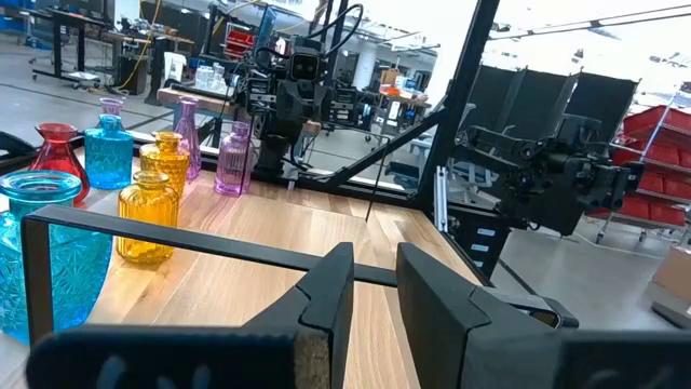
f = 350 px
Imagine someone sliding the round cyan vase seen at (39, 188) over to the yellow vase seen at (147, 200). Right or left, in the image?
right

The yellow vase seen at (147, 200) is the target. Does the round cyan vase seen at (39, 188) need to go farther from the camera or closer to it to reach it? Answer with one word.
farther

